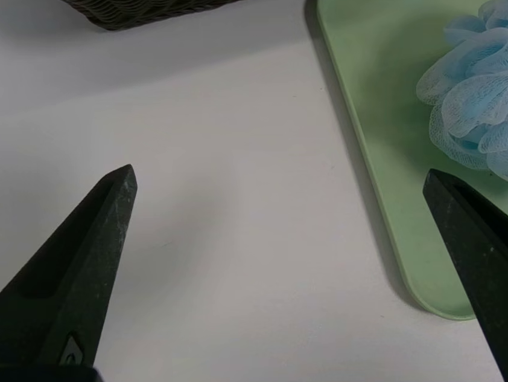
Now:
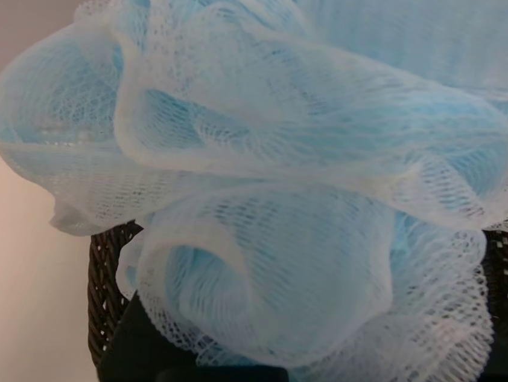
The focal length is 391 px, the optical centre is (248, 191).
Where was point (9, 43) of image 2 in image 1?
out of view
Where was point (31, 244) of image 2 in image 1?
out of view
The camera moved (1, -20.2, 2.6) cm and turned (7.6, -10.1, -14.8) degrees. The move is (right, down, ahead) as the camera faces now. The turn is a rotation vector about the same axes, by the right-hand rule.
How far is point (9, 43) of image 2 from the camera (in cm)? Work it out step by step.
Match in image 1: out of view, so can't triangulate
Depth by eye ≈ 26.7 cm
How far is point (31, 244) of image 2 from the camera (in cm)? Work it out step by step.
Match in image 1: out of view, so can't triangulate
Depth by eye ≈ 34.1 cm
